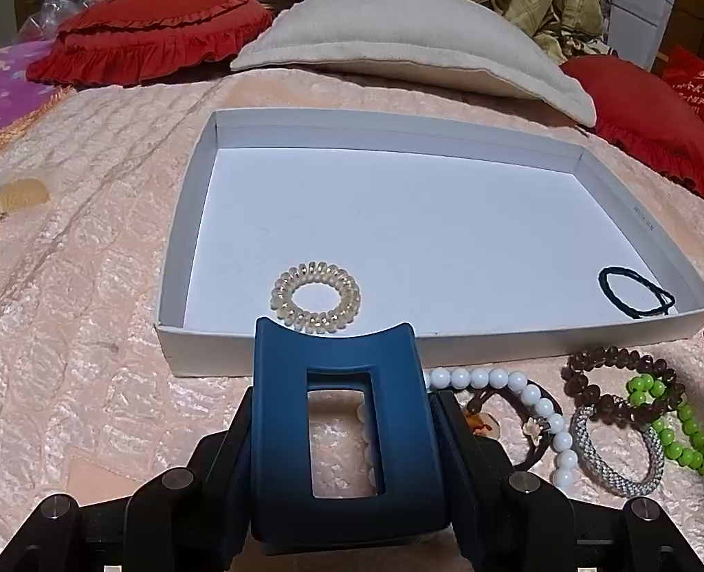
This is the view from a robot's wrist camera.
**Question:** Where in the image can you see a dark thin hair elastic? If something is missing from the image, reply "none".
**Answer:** (633,292)

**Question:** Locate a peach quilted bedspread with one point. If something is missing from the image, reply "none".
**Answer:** (11,402)

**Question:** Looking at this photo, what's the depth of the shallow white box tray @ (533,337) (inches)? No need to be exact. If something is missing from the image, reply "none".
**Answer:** 7

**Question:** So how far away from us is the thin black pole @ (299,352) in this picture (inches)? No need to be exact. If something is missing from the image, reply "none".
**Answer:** none

